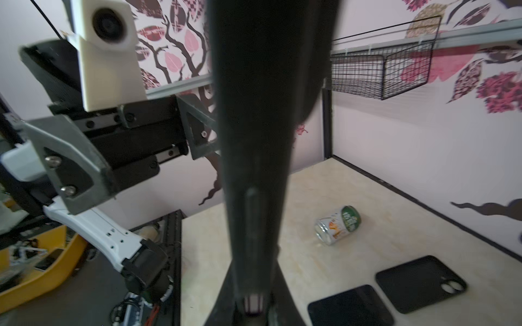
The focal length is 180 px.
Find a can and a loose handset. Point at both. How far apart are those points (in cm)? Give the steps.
Can: pixel (337, 224), depth ≈ 47.2 cm
Loose handset: pixel (350, 306), depth ≈ 36.6 cm
Gap in the image plane ≈ 11.8 cm
Depth gap = 47.2 - 36.6 = 10.6 cm
Distance = √(gap in the image plane² + depth gap²) = √(11.8² + 10.6²) = 15.9 cm
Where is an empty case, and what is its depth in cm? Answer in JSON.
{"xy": [421, 282], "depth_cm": 37.9}
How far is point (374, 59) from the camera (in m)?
0.56
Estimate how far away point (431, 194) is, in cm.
54.3
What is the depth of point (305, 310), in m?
0.38
